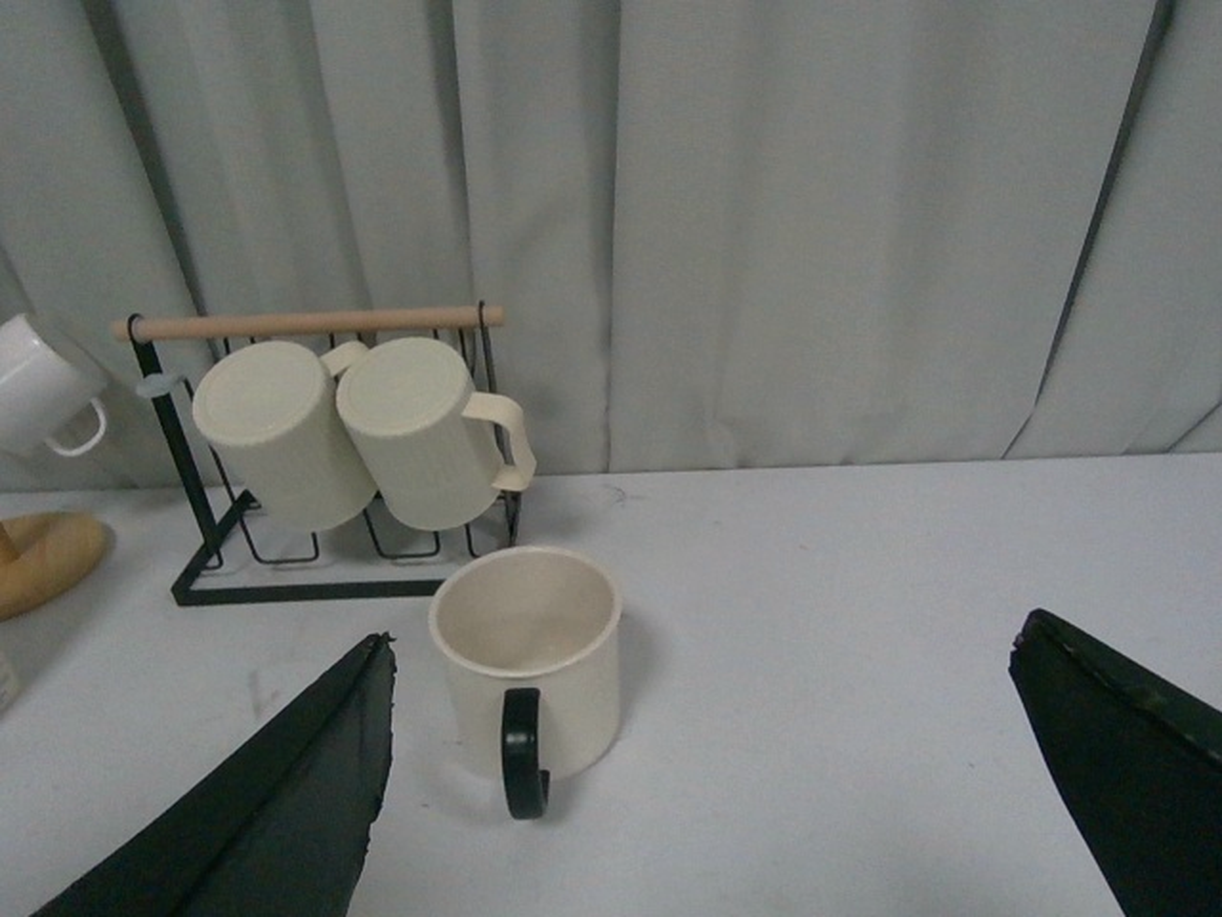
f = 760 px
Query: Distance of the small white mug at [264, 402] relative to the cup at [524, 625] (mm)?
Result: 190 mm
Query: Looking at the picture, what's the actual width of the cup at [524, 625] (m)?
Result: 0.079 m
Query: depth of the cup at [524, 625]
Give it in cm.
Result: 43.8 cm
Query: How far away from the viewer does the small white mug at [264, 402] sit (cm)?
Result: 41.3 cm
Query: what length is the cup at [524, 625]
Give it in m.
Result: 0.119 m
